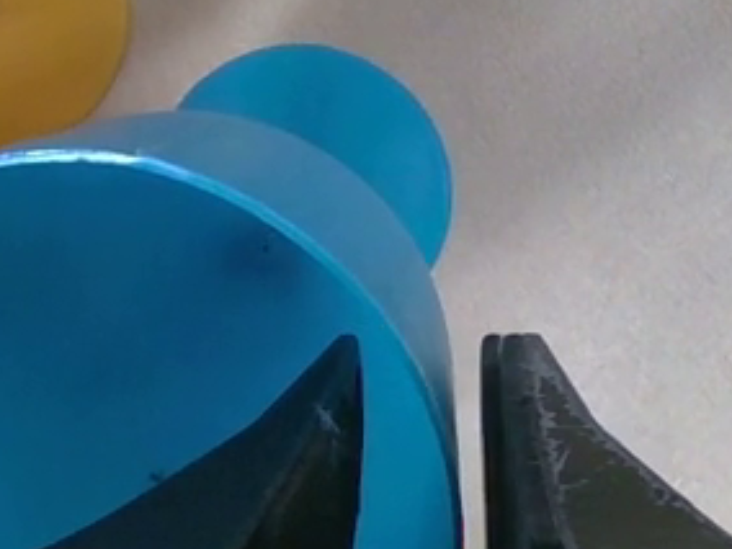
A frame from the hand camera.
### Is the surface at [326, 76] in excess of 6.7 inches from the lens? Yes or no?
yes

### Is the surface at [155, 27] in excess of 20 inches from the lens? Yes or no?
no

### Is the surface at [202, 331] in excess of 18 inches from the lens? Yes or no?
no

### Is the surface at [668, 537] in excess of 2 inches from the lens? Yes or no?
yes

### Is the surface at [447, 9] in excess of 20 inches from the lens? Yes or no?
no

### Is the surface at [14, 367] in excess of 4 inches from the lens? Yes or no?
yes

